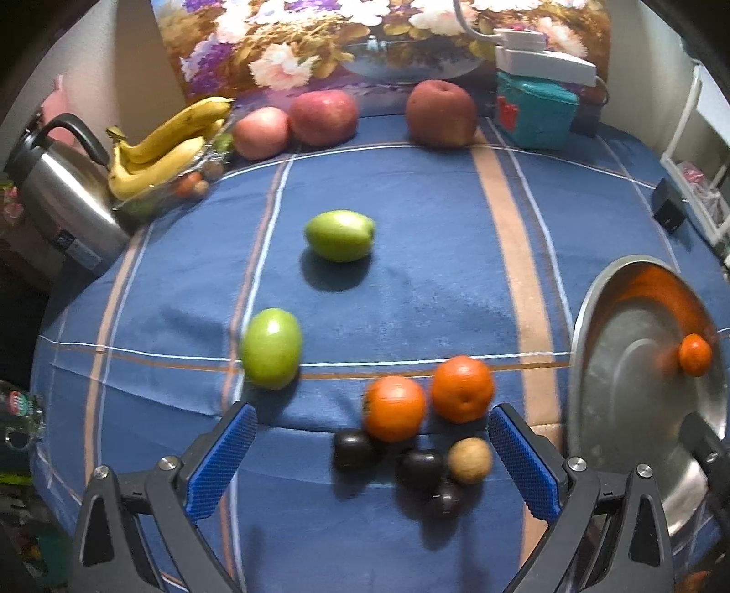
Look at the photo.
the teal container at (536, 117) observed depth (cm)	19.3
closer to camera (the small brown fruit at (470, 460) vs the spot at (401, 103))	small brown fruit at (470, 460)
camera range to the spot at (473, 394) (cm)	13.0
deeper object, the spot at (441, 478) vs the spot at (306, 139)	spot at (306, 139)
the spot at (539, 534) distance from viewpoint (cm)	11.3
